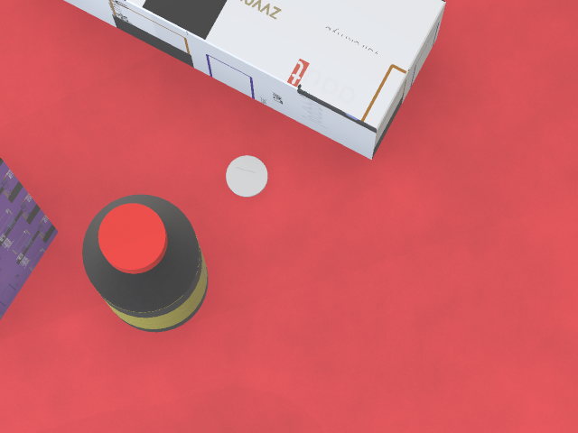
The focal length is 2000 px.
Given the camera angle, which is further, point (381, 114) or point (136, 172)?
point (136, 172)

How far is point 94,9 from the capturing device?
1.037m

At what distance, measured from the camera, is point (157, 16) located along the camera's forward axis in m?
0.977

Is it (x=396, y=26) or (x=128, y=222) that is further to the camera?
(x=396, y=26)

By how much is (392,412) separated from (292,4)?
0.706ft

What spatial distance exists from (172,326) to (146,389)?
0.036 meters

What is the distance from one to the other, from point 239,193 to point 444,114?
0.378 feet

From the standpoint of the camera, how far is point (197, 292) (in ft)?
3.225

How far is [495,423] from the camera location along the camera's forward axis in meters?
1.019

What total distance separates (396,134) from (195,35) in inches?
5.17

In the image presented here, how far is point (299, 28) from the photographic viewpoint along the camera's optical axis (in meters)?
0.975

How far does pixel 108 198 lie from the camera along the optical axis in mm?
1040

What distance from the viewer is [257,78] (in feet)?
3.259

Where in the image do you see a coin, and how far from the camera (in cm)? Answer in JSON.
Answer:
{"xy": [247, 176], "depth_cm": 103.9}

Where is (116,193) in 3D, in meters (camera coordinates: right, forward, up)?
(-0.090, 1.040, 0.012)

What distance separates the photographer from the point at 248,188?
1038 millimetres

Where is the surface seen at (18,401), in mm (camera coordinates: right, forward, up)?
(-138, 1023, -95)

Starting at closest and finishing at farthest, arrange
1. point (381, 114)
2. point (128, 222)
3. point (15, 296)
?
point (128, 222), point (381, 114), point (15, 296)
